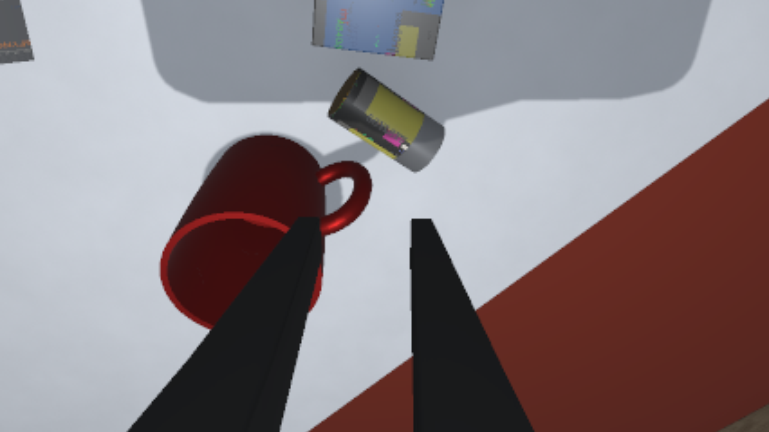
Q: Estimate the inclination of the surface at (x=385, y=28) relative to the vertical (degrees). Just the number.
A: 90
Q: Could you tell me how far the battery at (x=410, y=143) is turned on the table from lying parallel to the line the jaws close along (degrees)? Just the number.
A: 36
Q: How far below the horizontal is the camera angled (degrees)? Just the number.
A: 57
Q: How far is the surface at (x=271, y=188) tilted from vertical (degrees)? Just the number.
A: 1
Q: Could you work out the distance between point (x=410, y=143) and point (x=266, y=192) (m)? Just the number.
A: 0.085
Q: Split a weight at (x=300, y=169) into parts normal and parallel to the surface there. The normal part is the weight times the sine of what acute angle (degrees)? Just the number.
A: 3
